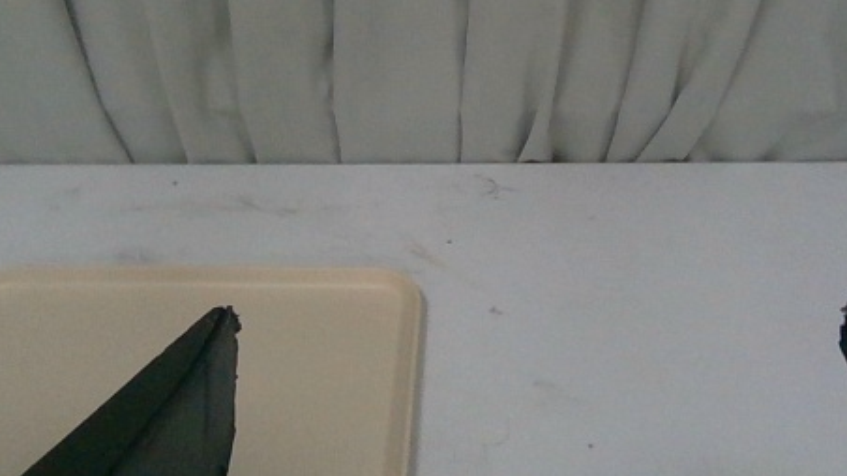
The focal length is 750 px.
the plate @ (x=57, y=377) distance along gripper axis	22.1 centimetres
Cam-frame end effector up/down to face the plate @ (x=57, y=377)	Down
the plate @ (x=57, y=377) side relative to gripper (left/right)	Left
